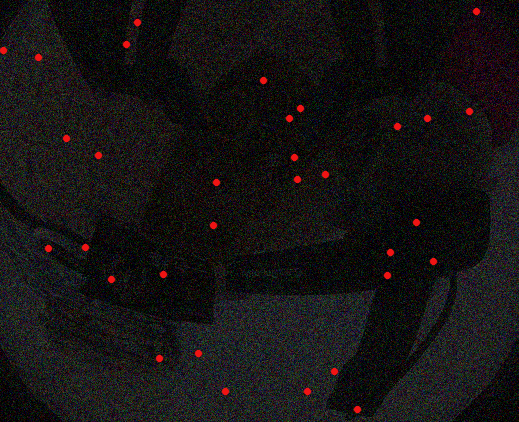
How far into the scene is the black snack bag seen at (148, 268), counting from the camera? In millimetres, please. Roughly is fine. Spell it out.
two hundred seventy-eight millimetres
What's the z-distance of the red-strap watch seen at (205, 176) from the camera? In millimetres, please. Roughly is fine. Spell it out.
two hundred millimetres
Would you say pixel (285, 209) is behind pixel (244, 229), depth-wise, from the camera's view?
no
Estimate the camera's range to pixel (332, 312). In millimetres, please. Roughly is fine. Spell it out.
three hundred thirty-eight millimetres
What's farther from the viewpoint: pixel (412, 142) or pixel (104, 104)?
pixel (104, 104)
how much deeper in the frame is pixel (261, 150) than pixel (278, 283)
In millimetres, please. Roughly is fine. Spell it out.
one hundred sixty millimetres
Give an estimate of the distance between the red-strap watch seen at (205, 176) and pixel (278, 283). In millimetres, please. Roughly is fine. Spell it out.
one hundred fifty millimetres
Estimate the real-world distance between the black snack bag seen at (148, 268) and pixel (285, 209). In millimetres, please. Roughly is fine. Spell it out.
two hundred forty millimetres
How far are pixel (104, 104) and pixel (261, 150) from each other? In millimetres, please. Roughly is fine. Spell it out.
two hundred five millimetres
